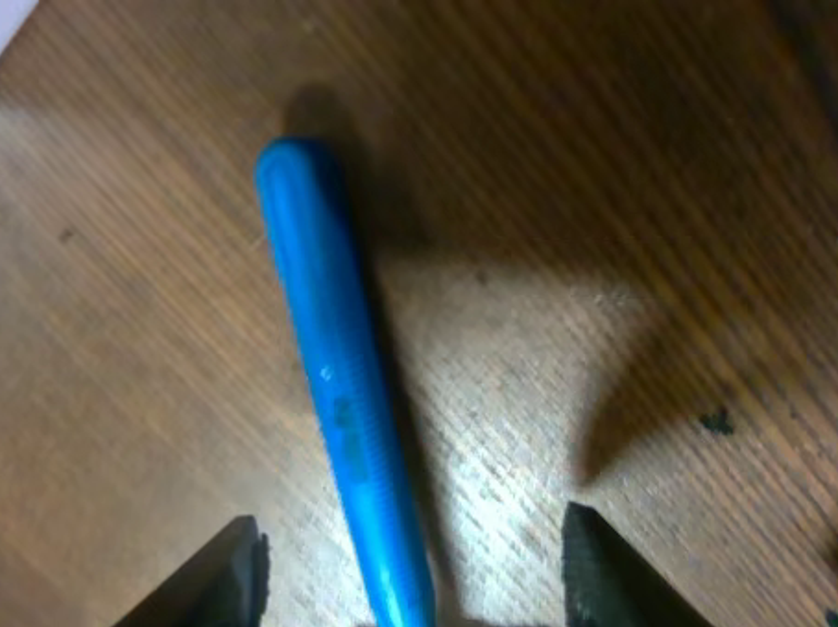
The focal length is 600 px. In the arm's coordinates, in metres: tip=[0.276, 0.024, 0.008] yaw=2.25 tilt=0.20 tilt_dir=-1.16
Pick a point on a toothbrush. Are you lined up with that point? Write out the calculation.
Toothbrush: at (301, 183)
Going straight down, the gripper lands at: (390, 534)
Offset right in the picture ~ -0.014 m
Offset up in the picture ~ 0.055 m
Picture right, in the arm's axes = (cos(yaw), sin(yaw)) = (cos(2.25), sin(2.25)) = (-0.628, 0.778)
Picture up, in the arm's axes = (-sin(yaw), cos(yaw)) = (-0.778, -0.628)
Move = offset right * picture right + offset up * picture up = -0.014 * (-0.628, 0.778) + 0.055 * (-0.778, -0.628) = (-0.034, -0.045) m
New position = tip + move = (0.276, 0.024) + (-0.034, -0.045) = (0.242, -0.021) m
Length of the move = sqrt((-0.034)**2 + (-0.045)**2) = 0.056 m
Lined up (within 0.02 m)? 0.056 >= 0.02, so no
